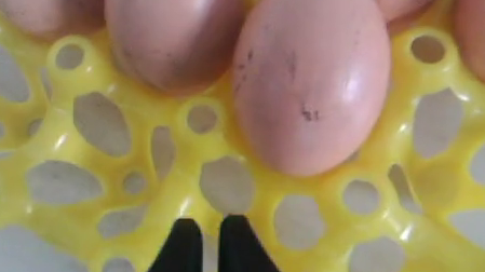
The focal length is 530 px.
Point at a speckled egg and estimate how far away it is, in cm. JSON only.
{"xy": [312, 70], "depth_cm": 13.3}
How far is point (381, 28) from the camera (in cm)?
13.8
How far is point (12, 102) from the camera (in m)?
0.209
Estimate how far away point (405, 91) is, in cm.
15.7
